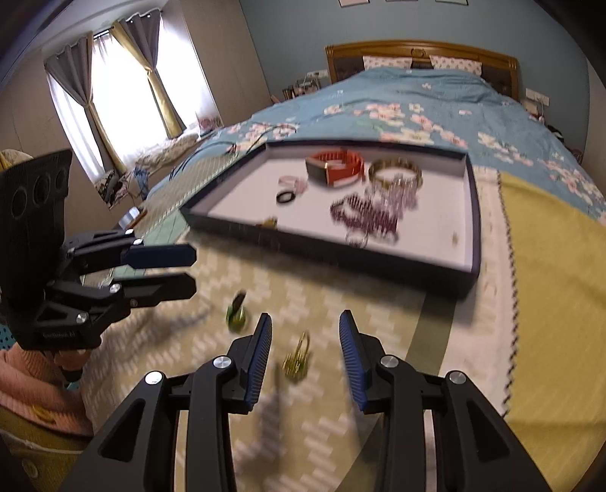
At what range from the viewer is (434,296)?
0.137 metres

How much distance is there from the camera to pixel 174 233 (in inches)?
10.63

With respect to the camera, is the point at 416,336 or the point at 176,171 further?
the point at 176,171

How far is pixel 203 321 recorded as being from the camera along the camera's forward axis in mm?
166

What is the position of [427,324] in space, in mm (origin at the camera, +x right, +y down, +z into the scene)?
(76, 39, 126)

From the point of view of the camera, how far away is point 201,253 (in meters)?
0.226

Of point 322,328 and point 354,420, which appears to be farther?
point 322,328

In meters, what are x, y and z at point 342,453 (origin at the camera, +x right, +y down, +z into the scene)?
(0.019, 0.099, 0.088)

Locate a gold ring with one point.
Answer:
(297, 358)

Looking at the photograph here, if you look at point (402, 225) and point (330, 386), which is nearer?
point (330, 386)

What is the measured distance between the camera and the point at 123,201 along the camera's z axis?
1.501m

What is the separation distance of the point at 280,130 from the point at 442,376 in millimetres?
971

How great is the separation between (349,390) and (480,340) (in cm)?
8.6

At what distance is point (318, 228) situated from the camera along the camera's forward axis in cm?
20.6

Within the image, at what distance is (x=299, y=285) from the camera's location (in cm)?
17.1

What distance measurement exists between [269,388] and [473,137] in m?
0.806

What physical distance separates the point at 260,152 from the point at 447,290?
0.322 m

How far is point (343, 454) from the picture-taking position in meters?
0.088
